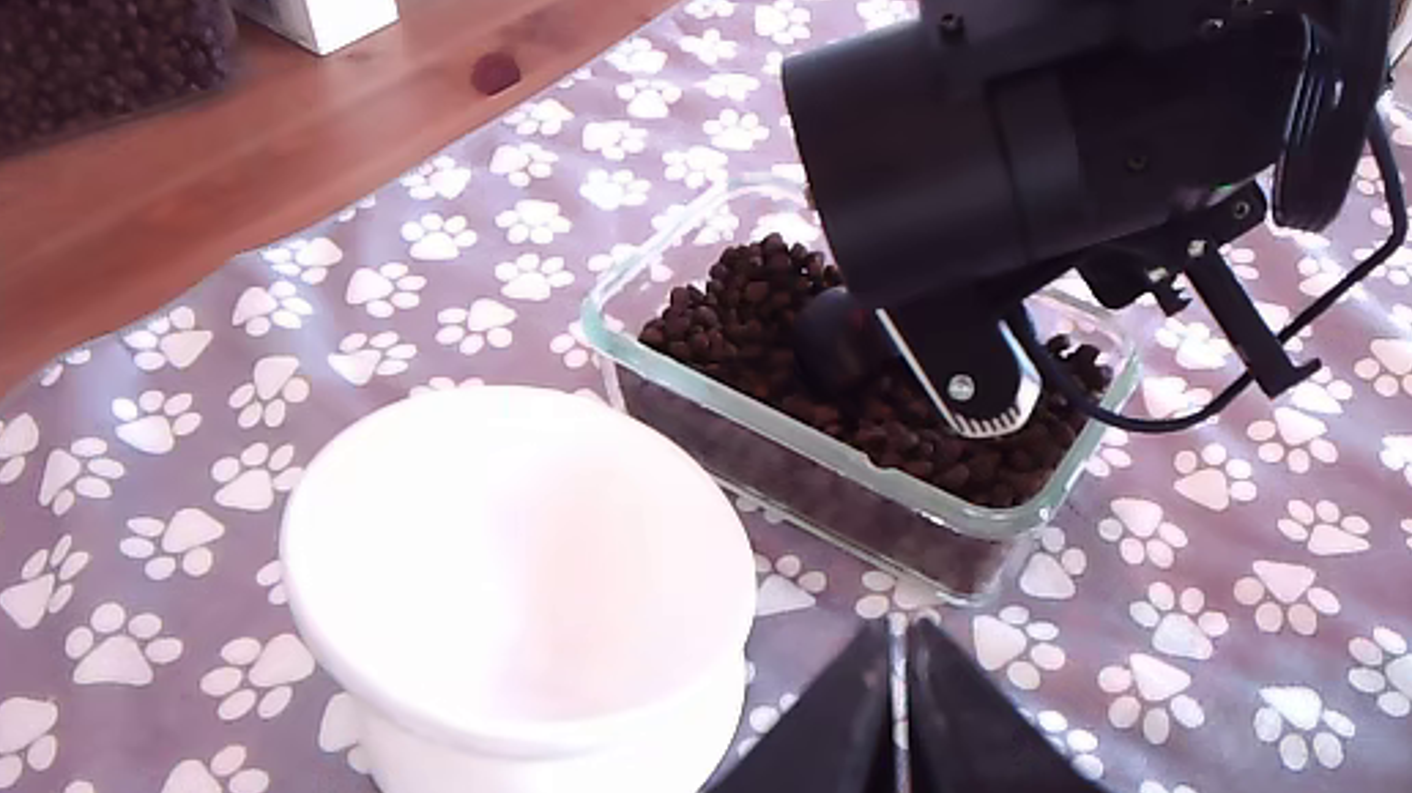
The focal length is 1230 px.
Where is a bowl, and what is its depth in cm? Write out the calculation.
Pixel: (524, 586)
Edges: (353, 699), (731, 514)
Size in the image = sqrt((731 - 353)^2 + (699 - 514)^2) = 421 px
Actual size: about 12.2 cm
Distance = focal length * actual size / size in the image = 1230 * 12.2 / 421 = 35.6 cm
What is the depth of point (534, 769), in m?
0.332
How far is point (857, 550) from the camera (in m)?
0.441
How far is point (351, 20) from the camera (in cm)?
66.5
